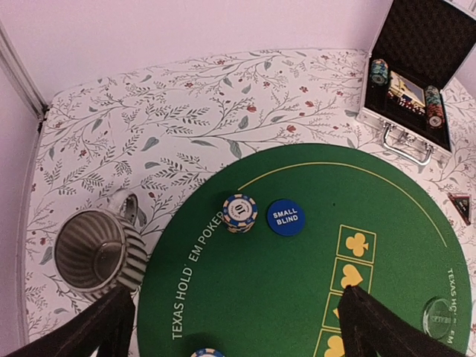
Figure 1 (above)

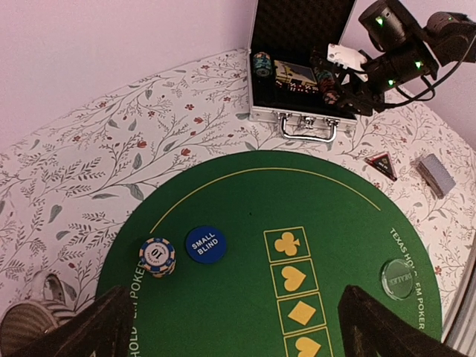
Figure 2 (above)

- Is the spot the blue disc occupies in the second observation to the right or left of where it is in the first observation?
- Left
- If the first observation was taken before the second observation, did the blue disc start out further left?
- No
